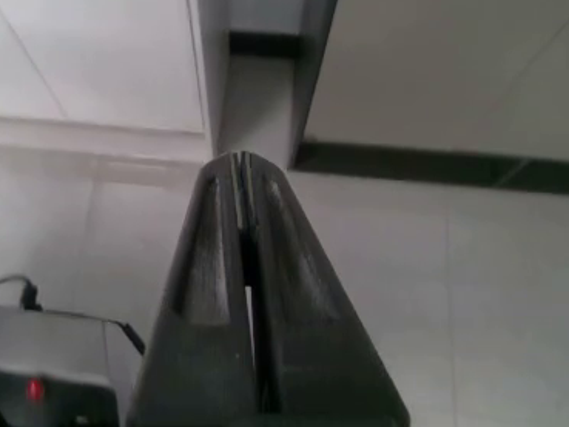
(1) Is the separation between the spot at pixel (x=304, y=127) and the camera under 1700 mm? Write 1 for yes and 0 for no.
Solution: 1
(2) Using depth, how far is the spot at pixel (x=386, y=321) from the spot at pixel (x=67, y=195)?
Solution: 728 mm.
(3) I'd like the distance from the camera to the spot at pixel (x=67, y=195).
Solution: 1035 mm.
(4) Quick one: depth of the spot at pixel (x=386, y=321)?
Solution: 1100 mm.
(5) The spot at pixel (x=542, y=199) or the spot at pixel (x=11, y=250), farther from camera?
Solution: The spot at pixel (x=542, y=199).
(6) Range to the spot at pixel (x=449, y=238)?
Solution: 1152 mm.
